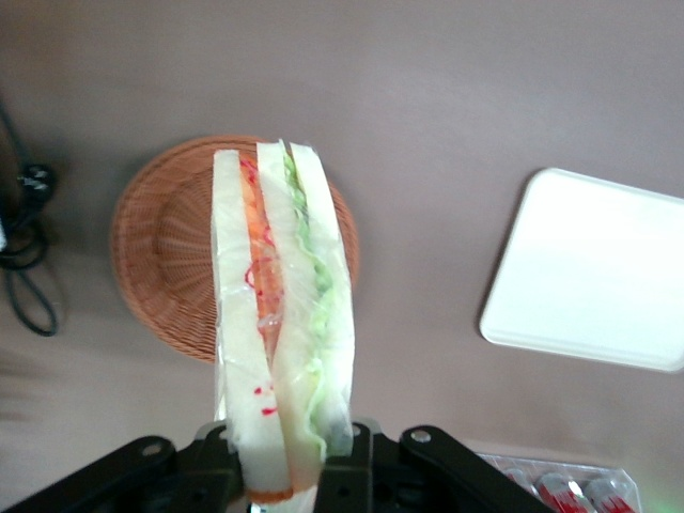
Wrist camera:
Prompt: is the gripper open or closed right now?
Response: closed around something

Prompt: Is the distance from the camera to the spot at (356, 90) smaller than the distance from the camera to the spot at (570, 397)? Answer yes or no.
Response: Yes

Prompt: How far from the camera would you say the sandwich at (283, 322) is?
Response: The sandwich at (283, 322) appears at a camera distance of 13 centimetres.

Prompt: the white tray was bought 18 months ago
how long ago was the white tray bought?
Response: 18 months ago

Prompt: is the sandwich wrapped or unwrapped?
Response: wrapped in clear plastic

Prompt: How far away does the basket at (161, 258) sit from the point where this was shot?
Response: The estimated depth of the basket at (161, 258) from the camera is 54 centimetres.

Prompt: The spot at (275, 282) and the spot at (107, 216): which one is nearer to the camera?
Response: Of the spot at (107, 216) and the spot at (275, 282), the one nearer the lens is the spot at (275, 282).

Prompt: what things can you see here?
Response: wrapped sandwich, wicker basket, white tray, black cable, clear pack with red and silver items

